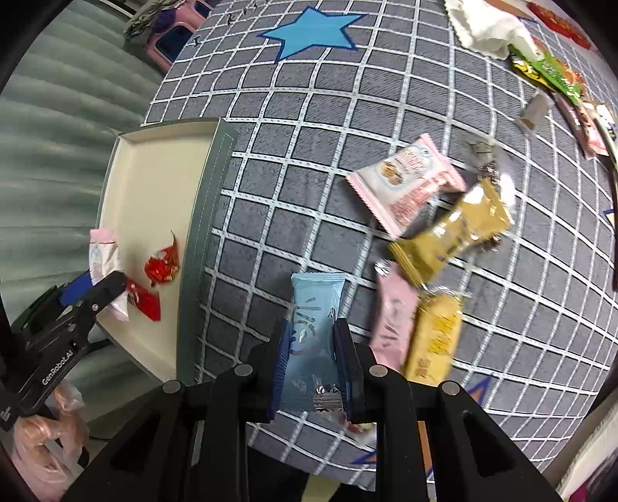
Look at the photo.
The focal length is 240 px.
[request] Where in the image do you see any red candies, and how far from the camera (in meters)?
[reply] (162, 265), 0.265 metres
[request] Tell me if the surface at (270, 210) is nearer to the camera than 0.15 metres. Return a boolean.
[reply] false
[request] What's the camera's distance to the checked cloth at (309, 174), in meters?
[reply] 0.224
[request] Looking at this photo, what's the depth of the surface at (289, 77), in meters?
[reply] 0.222
